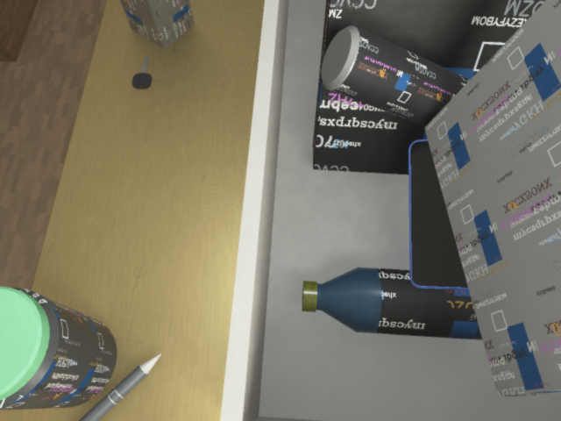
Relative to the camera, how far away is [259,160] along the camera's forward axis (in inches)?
10.46

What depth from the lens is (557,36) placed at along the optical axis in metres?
0.253

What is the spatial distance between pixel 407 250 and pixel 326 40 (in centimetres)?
23.9

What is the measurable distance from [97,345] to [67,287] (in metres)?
0.109

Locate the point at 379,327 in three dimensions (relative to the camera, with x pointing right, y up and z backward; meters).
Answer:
(0.092, -0.109, -0.392)

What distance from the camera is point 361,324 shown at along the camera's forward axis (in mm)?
391

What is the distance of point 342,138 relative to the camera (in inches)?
17.96

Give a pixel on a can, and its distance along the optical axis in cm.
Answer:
(387, 76), 33.9 cm

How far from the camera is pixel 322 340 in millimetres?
430

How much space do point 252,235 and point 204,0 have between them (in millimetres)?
521

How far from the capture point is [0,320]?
29.3 centimetres

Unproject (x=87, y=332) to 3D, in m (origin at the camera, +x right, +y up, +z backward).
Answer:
(-0.166, -0.105, -0.361)

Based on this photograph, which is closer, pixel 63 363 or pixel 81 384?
pixel 63 363

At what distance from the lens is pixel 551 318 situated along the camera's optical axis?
0.783 ft

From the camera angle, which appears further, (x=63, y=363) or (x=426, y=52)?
(x=426, y=52)

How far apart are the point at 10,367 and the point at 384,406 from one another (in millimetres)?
318

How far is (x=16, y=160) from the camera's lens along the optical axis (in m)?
1.224

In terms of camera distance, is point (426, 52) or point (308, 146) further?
point (308, 146)
